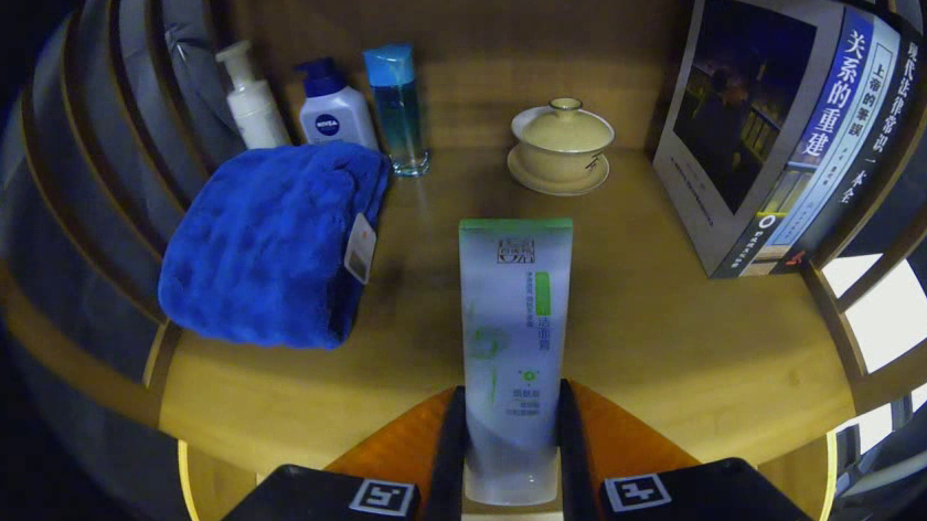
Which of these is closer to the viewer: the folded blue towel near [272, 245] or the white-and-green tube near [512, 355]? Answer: The white-and-green tube.
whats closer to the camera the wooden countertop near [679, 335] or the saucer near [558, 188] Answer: The wooden countertop.
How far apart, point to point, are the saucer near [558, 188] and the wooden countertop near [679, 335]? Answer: 6.6 in.
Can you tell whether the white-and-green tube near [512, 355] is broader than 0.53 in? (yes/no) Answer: Yes.
